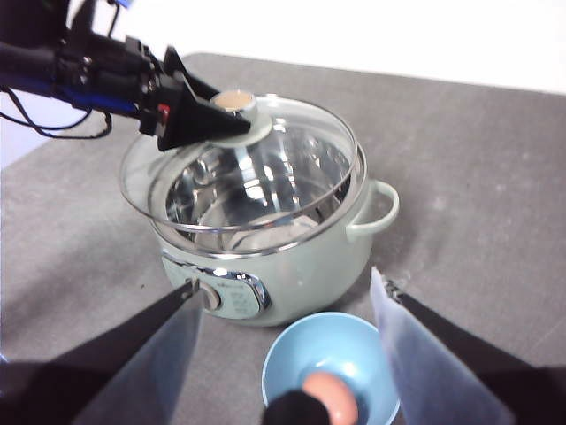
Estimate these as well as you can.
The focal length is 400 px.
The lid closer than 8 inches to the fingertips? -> No
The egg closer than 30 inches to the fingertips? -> Yes
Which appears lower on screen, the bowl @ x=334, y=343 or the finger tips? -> The bowl @ x=334, y=343
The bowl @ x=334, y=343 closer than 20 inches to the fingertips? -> Yes
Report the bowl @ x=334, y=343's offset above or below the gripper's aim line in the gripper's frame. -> Down 7.6 inches
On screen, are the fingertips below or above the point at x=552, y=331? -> Above
